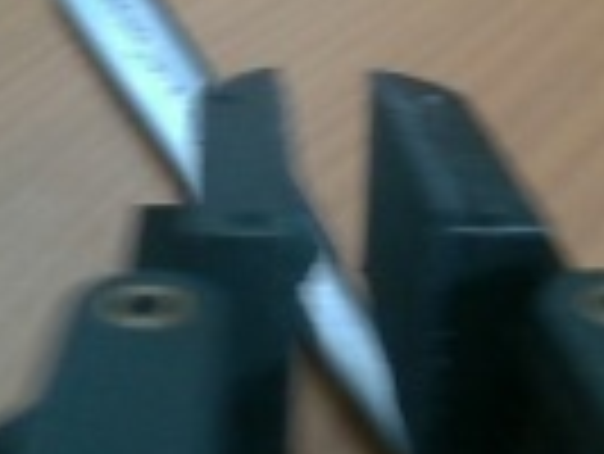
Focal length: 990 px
farther from lens, the spot at pixel (347,256) or the spot at pixel (492,388): The spot at pixel (347,256).
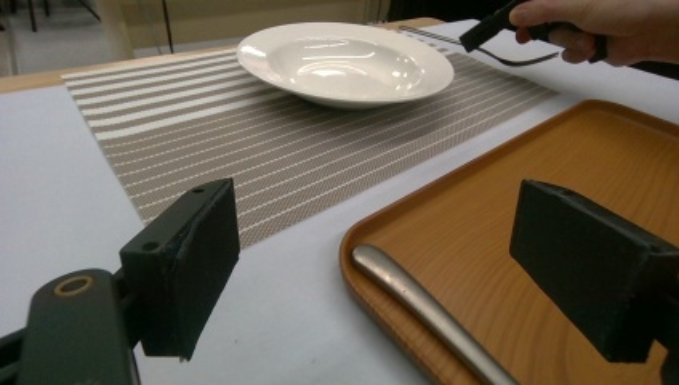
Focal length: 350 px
farther from lens, the spot at pixel (610,291) or the spot at pixel (335,366): The spot at pixel (335,366).
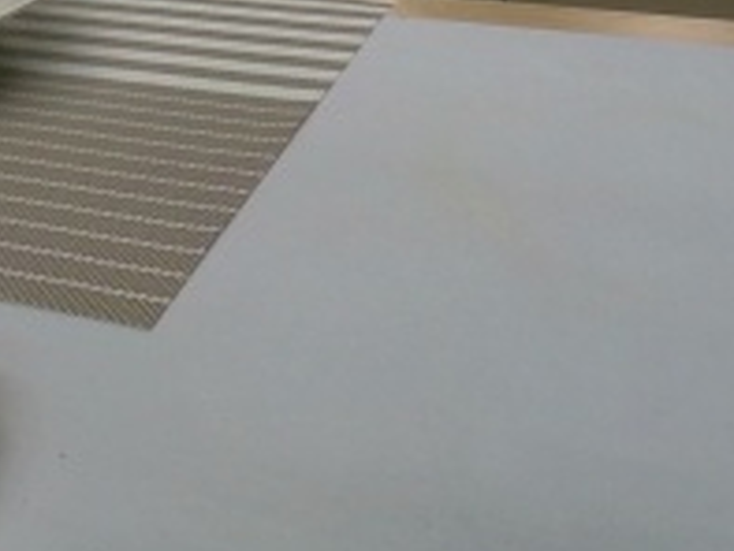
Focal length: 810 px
farther from lens, the spot at pixel (180,541) or the spot at pixel (665,199): The spot at pixel (665,199).
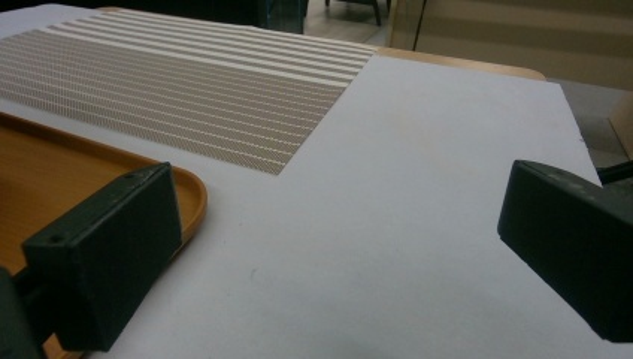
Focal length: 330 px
farther from lens, the spot at pixel (557,44) or the spot at pixel (138,216): The spot at pixel (557,44).
